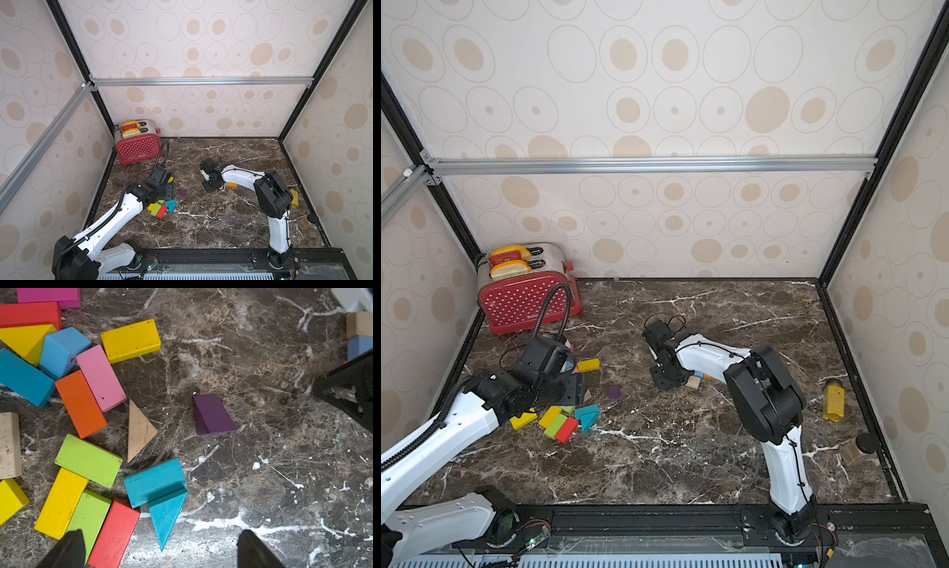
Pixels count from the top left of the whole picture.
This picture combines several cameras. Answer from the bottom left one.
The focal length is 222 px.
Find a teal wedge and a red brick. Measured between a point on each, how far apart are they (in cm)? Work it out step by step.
Teal wedge: pixel (166, 515), depth ≈ 20.9 cm
Red brick: pixel (115, 536), depth ≈ 21.7 cm
Offset in the image plane ≈ 5.5 cm
Depth offset = 21.7 − 20.9 = 0.8 cm
Straight-line distance = √(offset in the image plane² + depth offset²) = √(5.5² + 0.8²) = 5.6 cm
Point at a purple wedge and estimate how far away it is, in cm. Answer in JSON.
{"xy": [213, 414], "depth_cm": 22.8}
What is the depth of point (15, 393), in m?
0.23
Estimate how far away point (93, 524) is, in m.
0.21
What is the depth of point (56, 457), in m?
0.22
